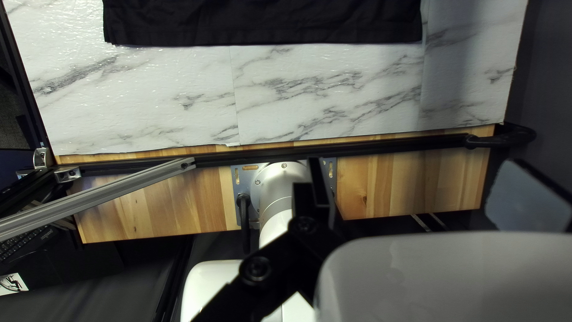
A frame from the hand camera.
distance camera to pixel [408, 128]:
544 mm
distance from camera to pixel [508, 263]:
72 mm
distance from pixel [42, 18] to pixel [508, 263]:
586 mm
distance from camera to pixel [302, 71]:
498 mm
camera-to-pixel [421, 304] distance:
64 mm
pixel [42, 18] range from camera:
448 mm
